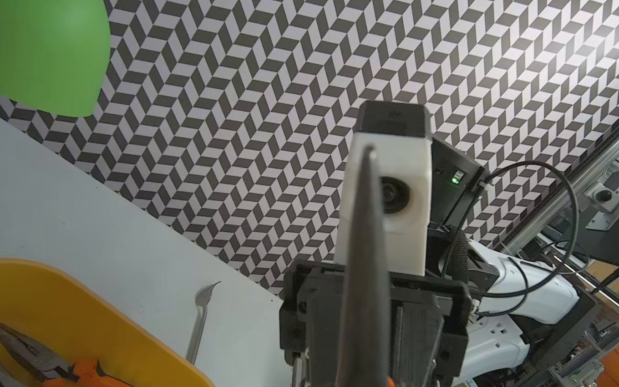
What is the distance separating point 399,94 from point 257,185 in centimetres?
31.9

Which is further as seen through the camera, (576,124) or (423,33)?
(576,124)

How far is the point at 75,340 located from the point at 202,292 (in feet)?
0.58

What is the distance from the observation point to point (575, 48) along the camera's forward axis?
535 mm

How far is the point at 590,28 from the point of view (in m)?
0.52

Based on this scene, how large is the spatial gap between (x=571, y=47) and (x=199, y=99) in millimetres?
687

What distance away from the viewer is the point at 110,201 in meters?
0.53

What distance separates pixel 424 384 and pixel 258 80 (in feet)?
1.74

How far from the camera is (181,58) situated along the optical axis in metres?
0.55

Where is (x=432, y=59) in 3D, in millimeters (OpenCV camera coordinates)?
(227, -226, 547)

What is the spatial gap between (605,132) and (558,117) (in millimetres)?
124

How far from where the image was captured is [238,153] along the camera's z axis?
0.60 metres

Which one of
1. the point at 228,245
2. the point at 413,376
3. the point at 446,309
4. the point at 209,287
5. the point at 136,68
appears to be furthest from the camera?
the point at 228,245

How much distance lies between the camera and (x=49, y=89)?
278mm

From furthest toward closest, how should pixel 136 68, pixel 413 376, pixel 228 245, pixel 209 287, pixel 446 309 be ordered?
pixel 228 245, pixel 136 68, pixel 209 287, pixel 446 309, pixel 413 376

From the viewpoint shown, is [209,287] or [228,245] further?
[228,245]

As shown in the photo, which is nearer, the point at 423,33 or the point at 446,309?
the point at 446,309

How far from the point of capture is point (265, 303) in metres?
0.58

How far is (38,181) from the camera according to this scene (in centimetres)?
46.7

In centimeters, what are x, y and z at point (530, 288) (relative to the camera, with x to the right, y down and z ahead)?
(24.0, 9.6, 29.9)

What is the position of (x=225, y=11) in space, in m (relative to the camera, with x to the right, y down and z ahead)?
(-0.128, -0.269, 0.528)

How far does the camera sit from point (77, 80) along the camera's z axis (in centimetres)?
28.8

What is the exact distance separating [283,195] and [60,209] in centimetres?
33.4
